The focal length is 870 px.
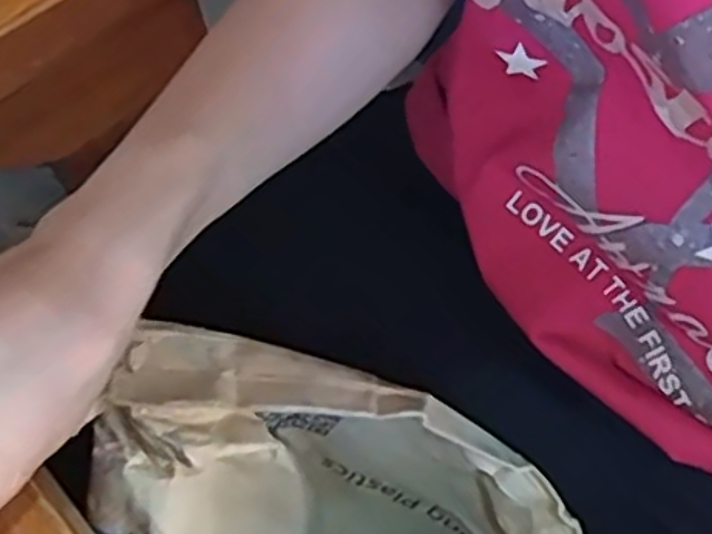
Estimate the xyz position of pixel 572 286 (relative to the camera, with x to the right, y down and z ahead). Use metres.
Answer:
(0.089, 0.007, 0.351)

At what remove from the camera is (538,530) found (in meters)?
0.43

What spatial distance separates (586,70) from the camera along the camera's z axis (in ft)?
1.03

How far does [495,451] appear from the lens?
41.3 cm

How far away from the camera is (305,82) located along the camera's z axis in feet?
1.05

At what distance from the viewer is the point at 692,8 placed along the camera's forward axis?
7.98 inches

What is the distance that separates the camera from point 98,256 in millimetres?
254

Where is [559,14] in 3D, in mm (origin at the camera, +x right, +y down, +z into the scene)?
(72, -89, 296)

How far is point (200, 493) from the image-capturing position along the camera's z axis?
1.428ft

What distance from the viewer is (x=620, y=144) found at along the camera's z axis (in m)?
0.31

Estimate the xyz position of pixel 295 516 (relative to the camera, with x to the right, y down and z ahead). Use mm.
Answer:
(-29, 130, 474)

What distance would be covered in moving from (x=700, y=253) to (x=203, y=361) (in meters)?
0.22

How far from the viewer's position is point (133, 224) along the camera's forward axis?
0.26 meters
